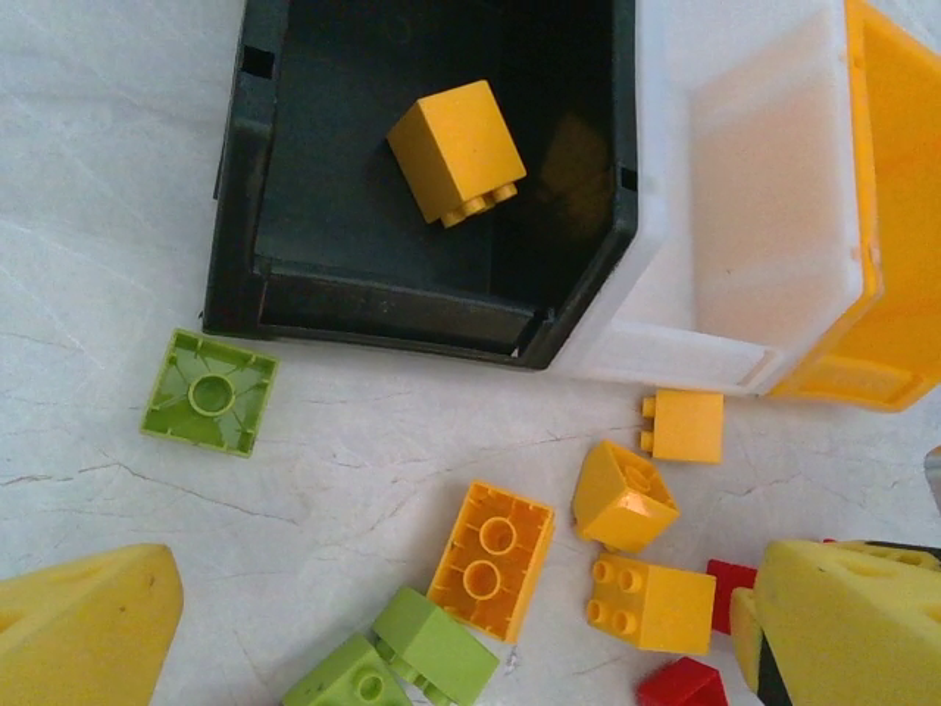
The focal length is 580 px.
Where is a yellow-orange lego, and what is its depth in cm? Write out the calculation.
Location: (485, 580)
Edge pixels: (449, 544), (537, 578)
Size in the image = sqrt((537 - 449)^2 + (578 - 544)^2) = 94 px
Real size: about 3.3 cm
Depth = focal length * real size / size in the image = 580 * 3.3 / 94 = 20.4 cm
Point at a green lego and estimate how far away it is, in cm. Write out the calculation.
Location: (210, 393)
Edge pixels: (158, 379), (262, 412)
Size in the image = sqrt((262 - 158)^2 + (412 - 379)^2) = 109 px
Real size: about 3.1 cm
Depth = focal length * real size / size in the image = 580 * 3.1 / 109 = 16.5 cm
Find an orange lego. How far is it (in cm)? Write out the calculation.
Location: (622, 503)
Edge pixels: (578, 484), (678, 516)
Size in the image = sqrt((678 - 578)^2 + (516 - 484)^2) = 105 px
Real size: about 4.2 cm
Depth = focal length * real size / size in the image = 580 * 4.2 / 105 = 23.2 cm
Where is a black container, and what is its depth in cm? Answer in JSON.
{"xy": [325, 249], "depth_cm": 21.3}
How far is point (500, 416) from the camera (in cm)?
24.1
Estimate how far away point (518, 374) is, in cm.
24.7
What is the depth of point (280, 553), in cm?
19.5
